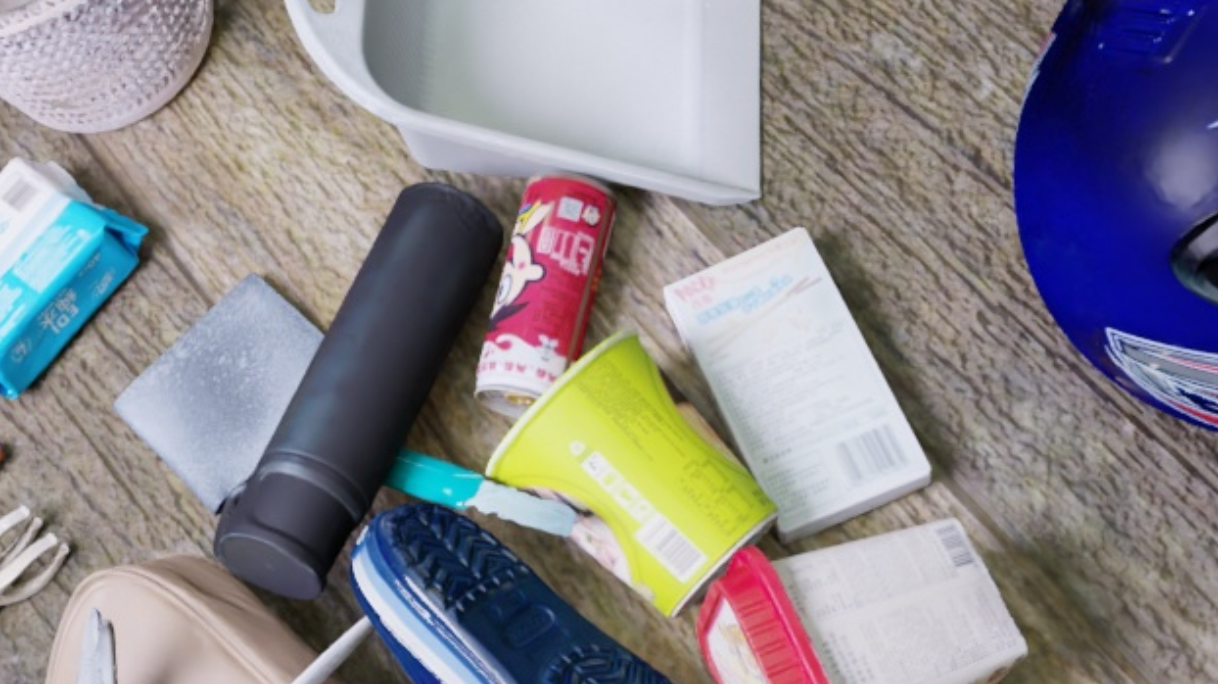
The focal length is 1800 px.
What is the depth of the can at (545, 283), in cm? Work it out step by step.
Opposite edges: (574, 176), (512, 418)
Actual span parallel to the image plane ≈ 14.0 cm
Apparent span = sqrt((574 - 512)^2 + (418 - 176)^2) = 250 px
Depth = focal length * actual span / apparent span = 1800 * 14.0 / 250 = 100.8 cm
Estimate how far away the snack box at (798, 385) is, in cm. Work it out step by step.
Opposite edges: (730, 256), (863, 512)
Actual span parallel to the image plane ≈ 15.6 cm
Apparent span = sqrt((863 - 730)^2 + (512 - 256)^2) = 288 px
Depth = focal length * actual span / apparent span = 1800 * 15.6 / 288 = 97.5 cm
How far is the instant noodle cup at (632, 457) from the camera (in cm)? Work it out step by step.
Opposite edges: (549, 389), (720, 569)
Actual span parallel to the image plane ≈ 12.9 cm
Apparent span = sqrt((720 - 549)^2 + (569 - 389)^2) = 248 px
Depth = focal length * actual span / apparent span = 1800 * 12.9 / 248 = 93.6 cm
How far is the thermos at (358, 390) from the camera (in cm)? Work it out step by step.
Opposite edges: (472, 195), (250, 586)
Actual span parallel to the image plane ≈ 24.5 cm
Apparent span = sqrt((472 - 250)^2 + (586 - 195)^2) = 450 px
Depth = focal length * actual span / apparent span = 1800 * 24.5 / 450 = 98.0 cm
